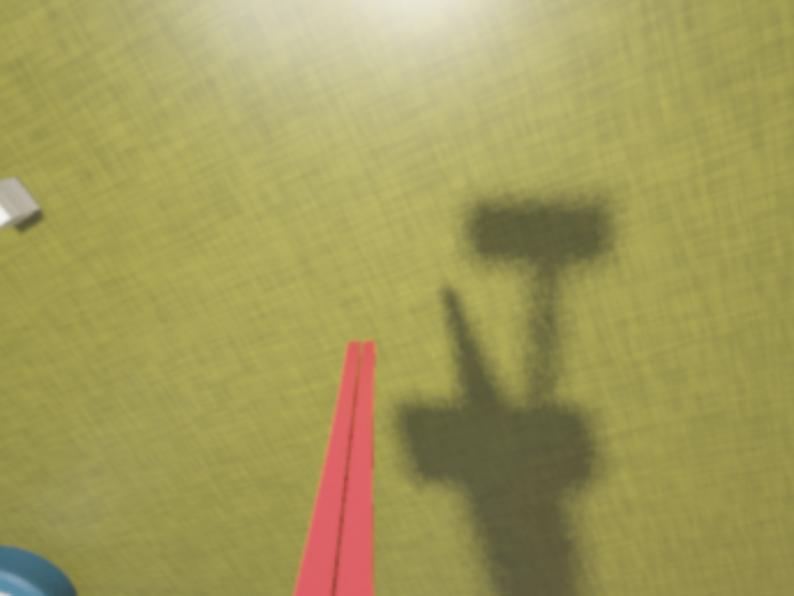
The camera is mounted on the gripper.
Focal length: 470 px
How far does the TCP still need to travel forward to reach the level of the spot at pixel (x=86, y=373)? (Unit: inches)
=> 4.1 in.
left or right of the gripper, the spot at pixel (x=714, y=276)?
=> Right.
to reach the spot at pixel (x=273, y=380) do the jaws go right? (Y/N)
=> N.
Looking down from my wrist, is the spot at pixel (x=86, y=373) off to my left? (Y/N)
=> Y.
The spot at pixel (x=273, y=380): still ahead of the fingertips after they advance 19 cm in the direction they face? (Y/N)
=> N.
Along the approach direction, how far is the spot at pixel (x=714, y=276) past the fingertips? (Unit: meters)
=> 0.095 m.
